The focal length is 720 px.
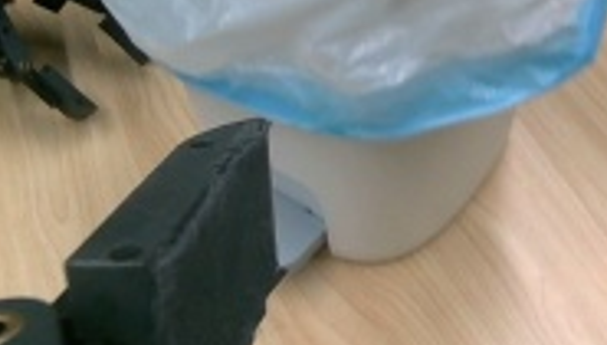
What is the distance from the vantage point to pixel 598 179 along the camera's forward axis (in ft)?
1.425

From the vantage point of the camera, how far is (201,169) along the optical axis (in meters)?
0.088

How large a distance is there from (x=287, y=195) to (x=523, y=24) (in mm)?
202

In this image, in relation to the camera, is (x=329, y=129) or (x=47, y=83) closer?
(x=329, y=129)

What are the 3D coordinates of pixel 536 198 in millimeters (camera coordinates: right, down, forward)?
(144, 17, 429)

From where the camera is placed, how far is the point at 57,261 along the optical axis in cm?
43.3

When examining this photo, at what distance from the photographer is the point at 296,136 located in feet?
1.096

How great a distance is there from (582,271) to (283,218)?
0.569 feet

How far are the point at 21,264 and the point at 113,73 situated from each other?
14.5 centimetres

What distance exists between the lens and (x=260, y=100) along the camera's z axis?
0.293 meters

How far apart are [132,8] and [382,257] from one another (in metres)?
0.194

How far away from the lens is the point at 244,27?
0.258 meters

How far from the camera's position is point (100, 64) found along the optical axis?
20.53 inches

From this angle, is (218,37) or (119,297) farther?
(218,37)

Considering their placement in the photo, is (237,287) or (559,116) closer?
(237,287)

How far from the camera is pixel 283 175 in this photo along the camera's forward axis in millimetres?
390

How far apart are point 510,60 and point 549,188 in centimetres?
21.4

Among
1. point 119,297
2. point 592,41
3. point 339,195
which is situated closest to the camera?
point 119,297

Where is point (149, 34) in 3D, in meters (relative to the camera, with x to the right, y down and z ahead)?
(-0.059, -0.054, 0.293)

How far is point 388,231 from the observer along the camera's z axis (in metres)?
0.384

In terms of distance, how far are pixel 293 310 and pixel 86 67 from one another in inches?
9.28

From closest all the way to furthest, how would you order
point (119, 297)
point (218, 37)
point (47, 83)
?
point (119, 297), point (218, 37), point (47, 83)

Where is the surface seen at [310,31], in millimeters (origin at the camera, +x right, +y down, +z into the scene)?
(3, -48, 246)
